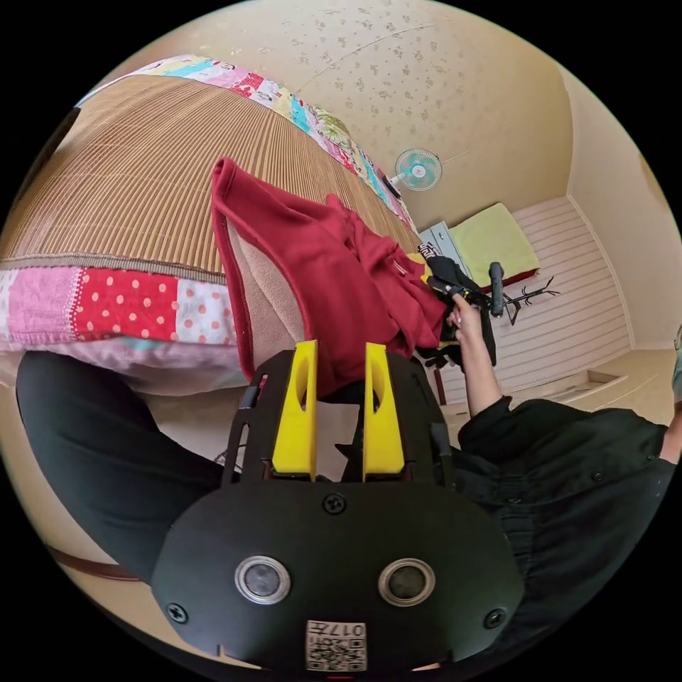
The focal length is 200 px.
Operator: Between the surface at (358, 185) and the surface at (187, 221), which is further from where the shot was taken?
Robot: The surface at (358, 185).
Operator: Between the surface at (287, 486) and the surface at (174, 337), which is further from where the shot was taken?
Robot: The surface at (174, 337).
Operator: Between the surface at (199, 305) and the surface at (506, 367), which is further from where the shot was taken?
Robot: The surface at (506, 367).
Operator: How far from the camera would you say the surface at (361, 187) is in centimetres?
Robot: Roughly 82.3 cm.
